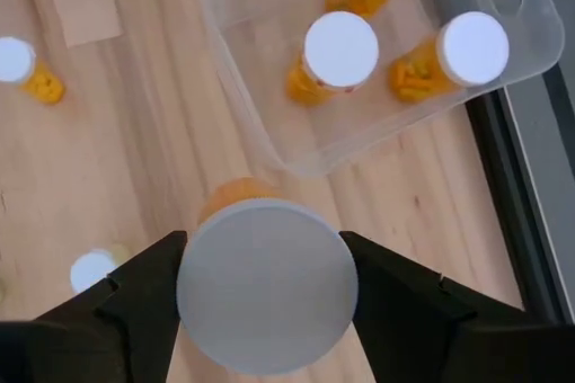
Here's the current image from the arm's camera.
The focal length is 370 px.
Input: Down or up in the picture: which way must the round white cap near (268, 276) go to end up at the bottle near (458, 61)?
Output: Up.
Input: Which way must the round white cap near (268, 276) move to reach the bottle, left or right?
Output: Right.
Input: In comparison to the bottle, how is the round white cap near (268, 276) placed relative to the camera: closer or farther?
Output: Closer.
